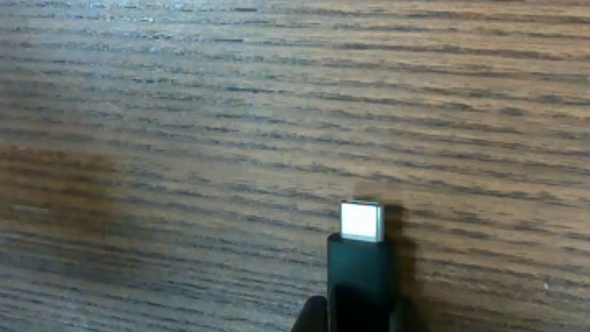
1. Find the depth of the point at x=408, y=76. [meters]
0.087 m.
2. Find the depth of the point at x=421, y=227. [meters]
0.091 m.
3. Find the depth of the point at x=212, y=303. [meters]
0.107 m.
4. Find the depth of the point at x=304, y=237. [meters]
0.099 m.
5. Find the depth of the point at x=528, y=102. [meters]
0.081 m.
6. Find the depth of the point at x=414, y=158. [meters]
0.089 m.
